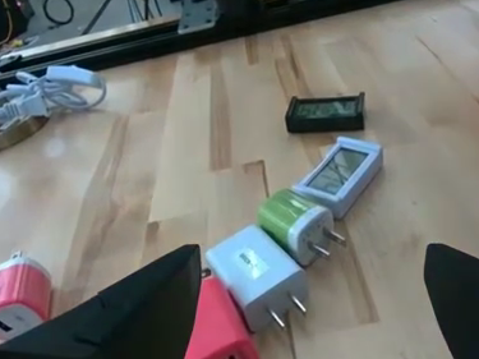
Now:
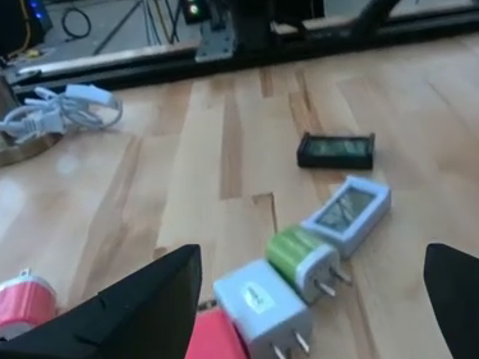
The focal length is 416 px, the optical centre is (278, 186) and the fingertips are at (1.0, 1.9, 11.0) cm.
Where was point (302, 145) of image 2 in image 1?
[290, 109]
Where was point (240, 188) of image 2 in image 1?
[230, 158]
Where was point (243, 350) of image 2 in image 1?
[239, 315]
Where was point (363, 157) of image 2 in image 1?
[353, 117]
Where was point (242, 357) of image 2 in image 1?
[238, 321]
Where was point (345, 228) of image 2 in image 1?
[337, 189]
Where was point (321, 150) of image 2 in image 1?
[310, 113]
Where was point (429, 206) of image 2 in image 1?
[423, 161]
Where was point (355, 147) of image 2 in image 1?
[345, 108]
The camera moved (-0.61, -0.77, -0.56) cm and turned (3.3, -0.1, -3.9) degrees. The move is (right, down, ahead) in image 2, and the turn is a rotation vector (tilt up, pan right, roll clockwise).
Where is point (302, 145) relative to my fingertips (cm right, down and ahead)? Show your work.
Same point in image 1: (290, 109)
Lens distortion: small
Without the rotation = (290, 109) rotated by (-3.3, 0.1, 3.9) degrees = (295, 135)
Disparity in y = 135 − 145 = -10 px
Pixels from centre = 135 − 186 = -51 px
Depth = (focal length × move down − pixels from centre × move ahead) ÷ disparity = (416 × (-0.77) − (-51) × (-0.56)) ÷ (-10) = (-320.32 − 28.56) ÷ (-10) = -348.88 ÷ (-10) = 34.9 cm
Right of the camera = (x − centre x) × depth ÷ focal length = (302 − 278) × 34.9 ÷ 416 = 2.0 cm
Down from the camera = (y − centre y) × depth ÷ focal length = (145 − 186) × 34.9 ÷ 416 = -3.4 cm
Offset = (right, down, depth) − fingertips = (2.0, -3.4, 34.9) − (1.0, 1.9, 11.0) = (1.0, -5.3, 23.9) cm
Is that point where the fingertips would close? no
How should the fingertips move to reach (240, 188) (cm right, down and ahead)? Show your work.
Same point in image 1: (230, 158)
Lens distortion: small
Without the rotation = (230, 158) rotated by (-3.3, 0.1, 3.9) degrees = (232, 179)
Disparity in y = 179 − 188 = -9 px, too small to triangulate
Depth ≈ 33.8 cm
Right of the camera = (x − centre x) × depth ÷ focal length = (240 − 278) × 33.8 ÷ 416 = -3.1 cm
Down from the camera = (y − centre y) × depth ÷ focal length = (188 − 186) × 33.8 ÷ 416 = 0.2 cm
Offset = (right, down, depth) − fingertips = (-3.1, 0.2, 33.8) − (1.0, 1.9, 11.0) = (-4.1, -1.7, 22.8) cm
Is that point where the fingertips would close? no
